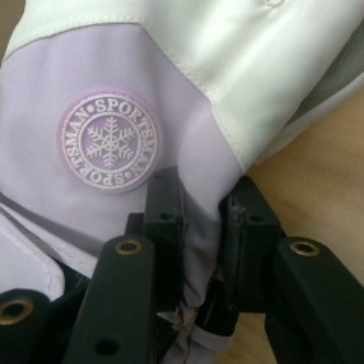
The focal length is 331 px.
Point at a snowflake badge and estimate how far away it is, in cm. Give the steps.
Position in the image: (107, 141)
Edge pixels: (61, 141), (158, 141)
Size in the image = 158 - 61 = 97 px
Physical size ≈ 2.7 cm
Depth = focal length * physical size / size in the image = 331 * 2.7 / 97 = 9.2 cm
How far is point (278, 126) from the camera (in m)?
0.089
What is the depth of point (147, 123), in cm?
9.0
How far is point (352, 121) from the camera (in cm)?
17.8
